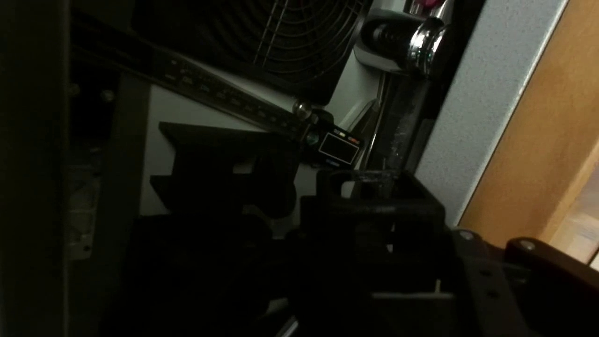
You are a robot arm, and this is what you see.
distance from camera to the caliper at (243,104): 20.0 cm
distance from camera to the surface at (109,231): 18.6 cm
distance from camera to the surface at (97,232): 18.2 cm
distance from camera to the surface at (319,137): 24.0 cm
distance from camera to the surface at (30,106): 8.4 cm
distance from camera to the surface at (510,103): 16.3 cm
